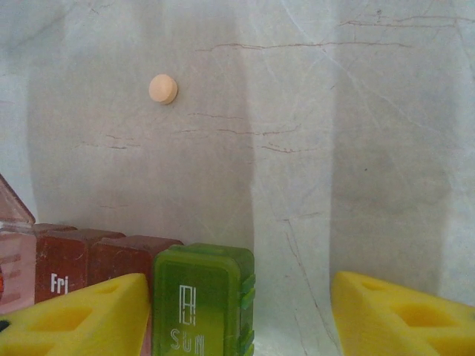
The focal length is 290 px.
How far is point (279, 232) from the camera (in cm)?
10.1
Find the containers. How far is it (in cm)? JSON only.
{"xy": [133, 256], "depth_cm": 9.3}
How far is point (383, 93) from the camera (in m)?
0.09
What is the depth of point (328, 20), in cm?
9.5
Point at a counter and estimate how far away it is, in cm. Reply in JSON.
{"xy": [334, 148], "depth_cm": 9.4}
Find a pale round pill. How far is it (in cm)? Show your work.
Location: (163, 89)
Edge pixels: (163, 74), (163, 104)
Span in the image = 104 - 74 = 30 px
Physical span: about 1.2 cm
Distance = focal length * physical span / span in the image = 290 * 1.2 / 30 = 11.6 cm
